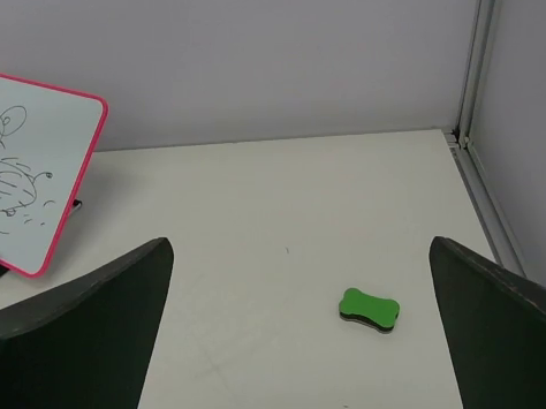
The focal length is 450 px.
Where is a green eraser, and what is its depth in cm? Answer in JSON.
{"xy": [374, 311], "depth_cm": 55.8}
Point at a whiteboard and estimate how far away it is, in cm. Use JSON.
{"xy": [19, 138], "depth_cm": 70.5}
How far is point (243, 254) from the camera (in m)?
0.66
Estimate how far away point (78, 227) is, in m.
0.73
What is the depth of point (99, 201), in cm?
77.9
